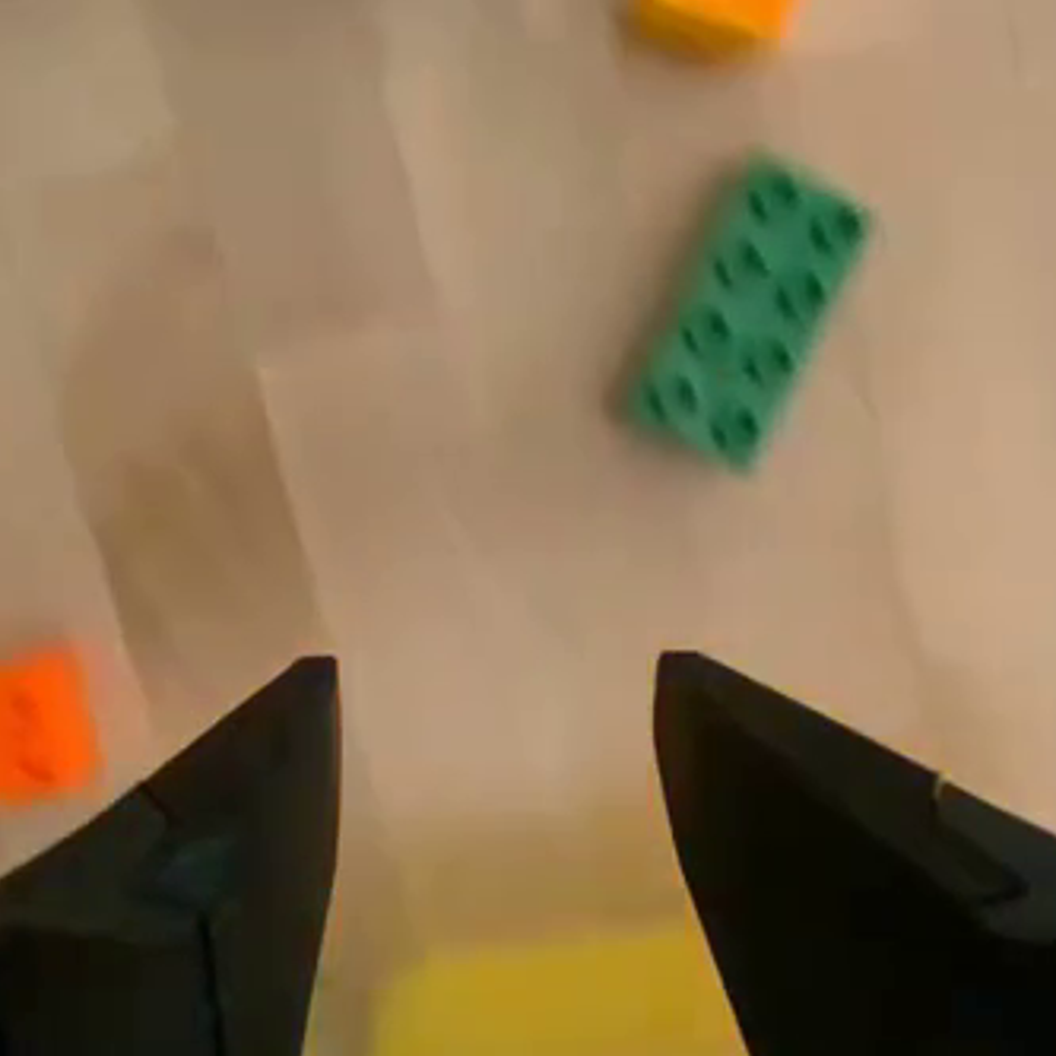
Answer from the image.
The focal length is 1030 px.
Question: If this photo were rotated 180 degrees, would the green brick located at x=746, y=312 end up right of centre?
Answer: no

Question: Which side edge, left or right, could the green brick located at x=746, y=312 reach only after the longer sideways trip?
Answer: left

